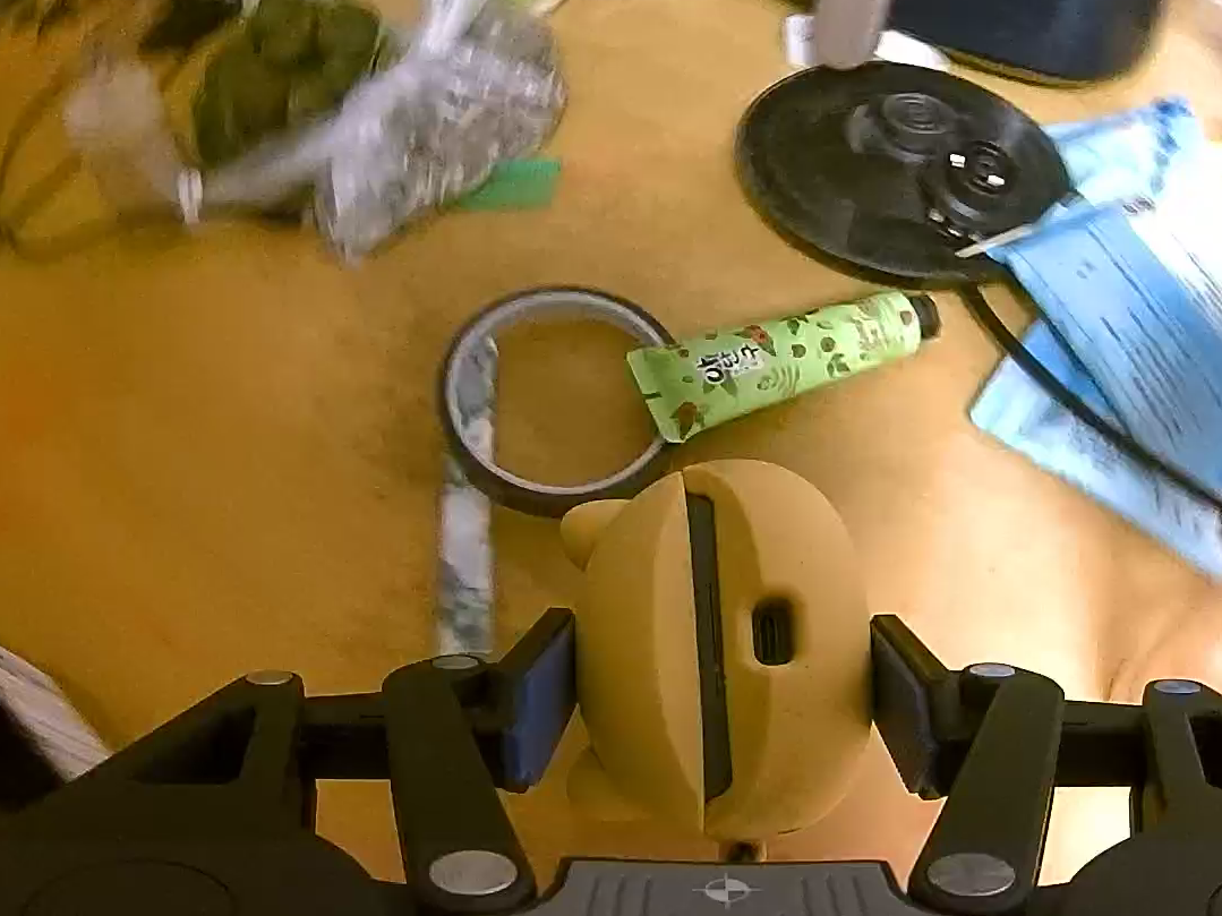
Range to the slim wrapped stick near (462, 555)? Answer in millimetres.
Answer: 250
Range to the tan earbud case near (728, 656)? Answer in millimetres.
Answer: 110
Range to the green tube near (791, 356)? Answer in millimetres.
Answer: 278
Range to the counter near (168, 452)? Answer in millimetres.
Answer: 275
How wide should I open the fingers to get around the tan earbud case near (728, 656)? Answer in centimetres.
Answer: 4.1
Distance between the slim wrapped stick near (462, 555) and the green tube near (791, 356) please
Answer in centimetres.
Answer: 12.2
